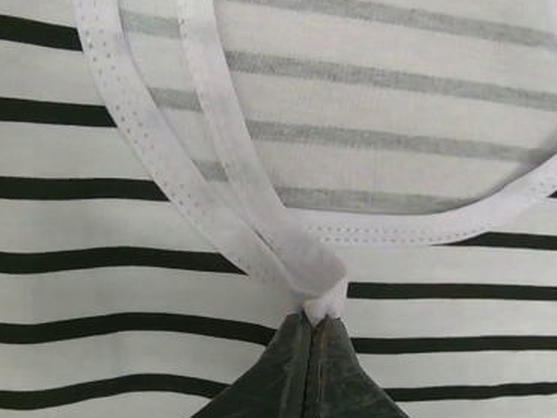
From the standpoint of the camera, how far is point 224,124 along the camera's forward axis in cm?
17.0

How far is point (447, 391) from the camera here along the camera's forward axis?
0.637 feet

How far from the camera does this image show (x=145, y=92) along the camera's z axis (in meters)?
0.166

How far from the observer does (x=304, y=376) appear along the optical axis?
0.328 feet

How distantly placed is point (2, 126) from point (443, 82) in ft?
0.407

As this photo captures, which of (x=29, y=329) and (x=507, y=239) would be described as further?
(x=507, y=239)

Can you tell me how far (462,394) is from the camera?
0.641 ft

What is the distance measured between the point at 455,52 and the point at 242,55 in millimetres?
65

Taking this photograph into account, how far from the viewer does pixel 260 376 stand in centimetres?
10.0

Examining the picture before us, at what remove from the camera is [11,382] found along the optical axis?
0.549 feet

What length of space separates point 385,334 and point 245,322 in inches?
1.84

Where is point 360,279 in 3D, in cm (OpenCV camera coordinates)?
(2.6, 2.3, 18.5)

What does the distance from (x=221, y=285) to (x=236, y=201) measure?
0.025 metres

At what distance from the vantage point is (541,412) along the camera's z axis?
0.663 ft

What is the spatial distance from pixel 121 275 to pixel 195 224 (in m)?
0.025

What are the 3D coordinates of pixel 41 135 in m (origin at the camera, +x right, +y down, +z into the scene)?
(-0.061, -0.019, 0.163)

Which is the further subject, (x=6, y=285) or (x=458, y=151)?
(x=458, y=151)

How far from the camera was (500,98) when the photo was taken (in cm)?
18.5

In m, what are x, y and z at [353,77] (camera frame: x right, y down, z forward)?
(0.023, -0.038, 0.177)

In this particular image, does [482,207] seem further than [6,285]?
Yes

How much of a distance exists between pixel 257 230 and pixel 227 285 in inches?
0.74
